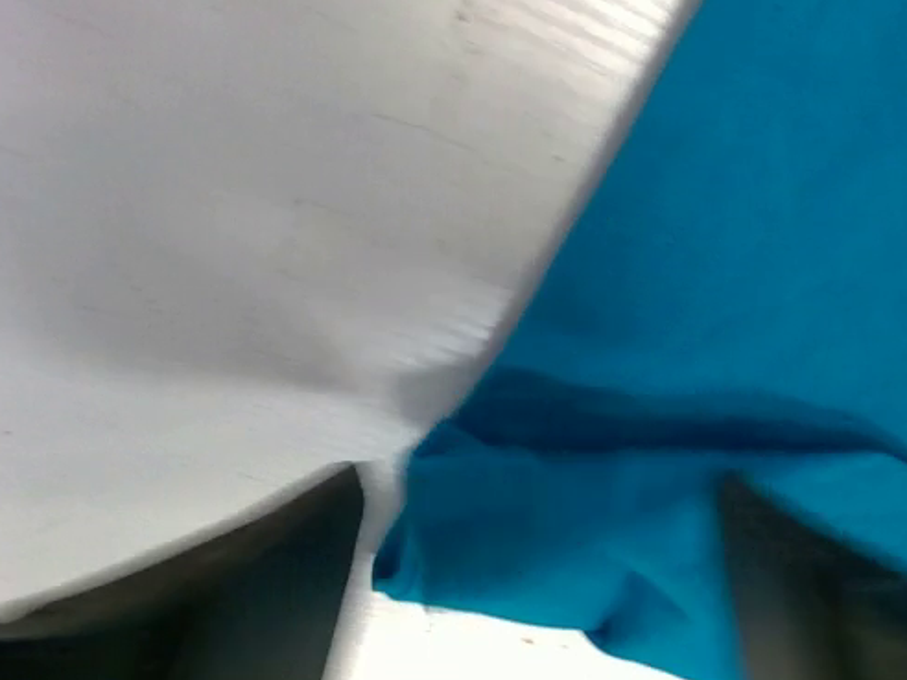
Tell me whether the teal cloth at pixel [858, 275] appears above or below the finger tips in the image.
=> above
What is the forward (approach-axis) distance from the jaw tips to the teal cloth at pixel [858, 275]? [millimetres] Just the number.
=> 54
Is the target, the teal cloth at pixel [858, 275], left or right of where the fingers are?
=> right
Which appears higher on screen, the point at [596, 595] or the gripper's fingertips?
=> the gripper's fingertips
